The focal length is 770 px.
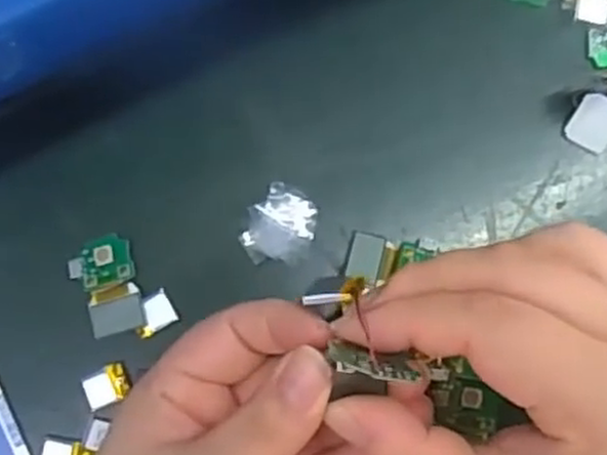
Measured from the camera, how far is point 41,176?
315 mm

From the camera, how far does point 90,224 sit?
12.25 inches

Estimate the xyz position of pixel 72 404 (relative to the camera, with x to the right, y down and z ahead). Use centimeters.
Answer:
(-9.0, 6.9, 29.6)

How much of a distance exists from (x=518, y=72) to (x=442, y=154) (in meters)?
0.05

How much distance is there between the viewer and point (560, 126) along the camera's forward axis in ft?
1.05

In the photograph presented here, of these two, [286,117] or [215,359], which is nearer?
[215,359]

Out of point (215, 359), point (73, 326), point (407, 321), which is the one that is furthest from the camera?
point (73, 326)

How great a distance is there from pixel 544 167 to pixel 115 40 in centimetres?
18.3

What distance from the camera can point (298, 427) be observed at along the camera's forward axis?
0.684ft

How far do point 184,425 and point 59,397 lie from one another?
9.2 centimetres

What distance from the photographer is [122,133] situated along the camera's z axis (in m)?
0.32

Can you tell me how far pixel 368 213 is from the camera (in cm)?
31.2

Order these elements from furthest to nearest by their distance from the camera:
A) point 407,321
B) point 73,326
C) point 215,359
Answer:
point 73,326
point 215,359
point 407,321

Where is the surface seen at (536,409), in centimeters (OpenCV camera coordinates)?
(5.8, 4.5, 19.4)

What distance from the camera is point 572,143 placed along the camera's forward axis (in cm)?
31.9

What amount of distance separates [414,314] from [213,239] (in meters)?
0.12

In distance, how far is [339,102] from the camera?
31.3 cm

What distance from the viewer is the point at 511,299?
0.20 meters

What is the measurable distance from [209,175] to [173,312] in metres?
0.06

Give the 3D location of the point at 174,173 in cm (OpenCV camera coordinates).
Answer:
(-5.3, -2.2, 31.2)

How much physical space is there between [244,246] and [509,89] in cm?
12.7

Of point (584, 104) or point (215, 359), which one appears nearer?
point (215, 359)

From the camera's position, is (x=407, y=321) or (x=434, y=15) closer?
(x=407, y=321)
